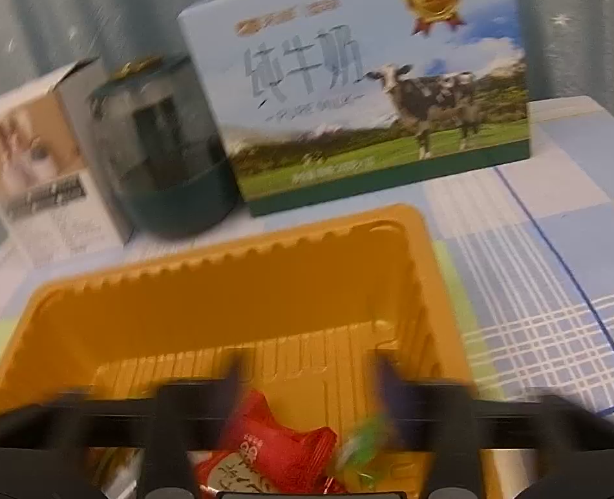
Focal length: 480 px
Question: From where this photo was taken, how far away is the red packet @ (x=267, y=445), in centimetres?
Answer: around 21.6 cm

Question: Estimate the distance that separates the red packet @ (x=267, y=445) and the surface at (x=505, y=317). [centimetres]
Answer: around 16.2 cm

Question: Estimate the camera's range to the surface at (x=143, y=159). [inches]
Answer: around 16.3 in

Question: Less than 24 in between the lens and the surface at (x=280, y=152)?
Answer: yes

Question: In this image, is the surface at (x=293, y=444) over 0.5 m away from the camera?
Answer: no

